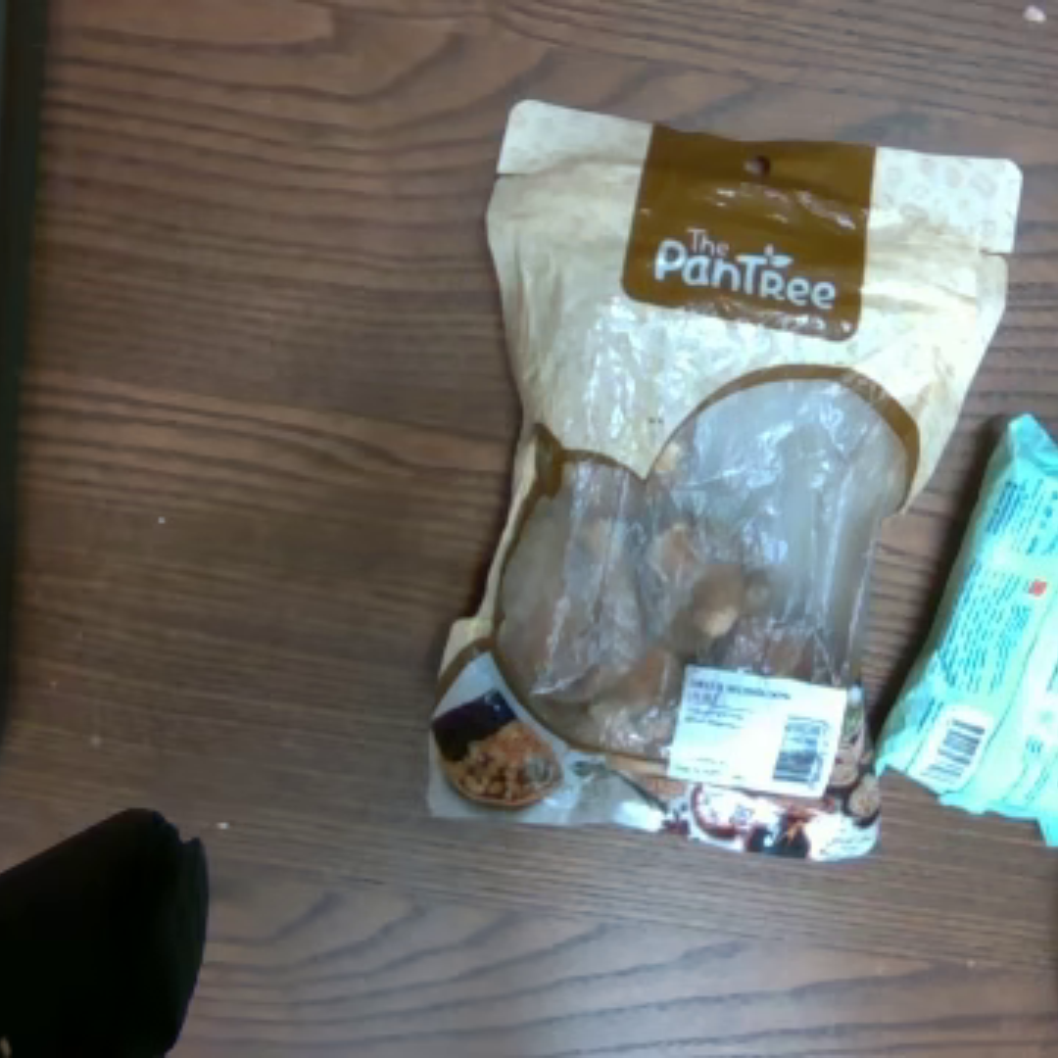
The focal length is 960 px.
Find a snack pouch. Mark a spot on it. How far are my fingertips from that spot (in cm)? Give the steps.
Where the fingertips would meet: at (642, 870), depth ≈ 9.5 cm
Snack pouch: at (753, 283), depth ≈ 27.8 cm
Forward = object depth - fingertip depth = 27.8 - 9.5 = 18.3 cm
Right of the fingertips ≈ 3.0 cm
Down from the fingertips ≈ -10.6 cm
Straight-line distance = √(forward² + right² + down²) = √(18.3² + 3.0² + (-10.6)²) = 21.4 cm
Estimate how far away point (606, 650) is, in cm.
28.6
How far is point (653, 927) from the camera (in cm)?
33.2
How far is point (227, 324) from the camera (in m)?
0.302
